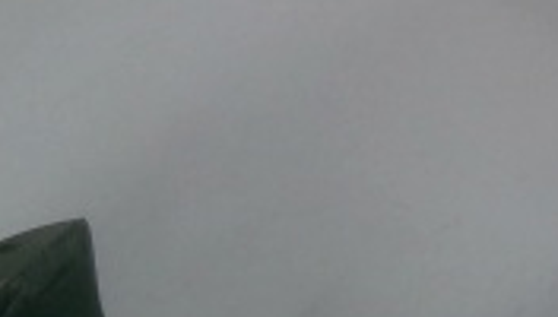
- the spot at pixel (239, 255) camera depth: 14.4 centimeters
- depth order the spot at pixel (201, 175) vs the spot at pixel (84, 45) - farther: the spot at pixel (84, 45)
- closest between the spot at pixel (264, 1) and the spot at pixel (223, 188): the spot at pixel (223, 188)
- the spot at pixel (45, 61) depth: 18.2 centimeters
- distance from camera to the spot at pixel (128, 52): 17.9 centimeters
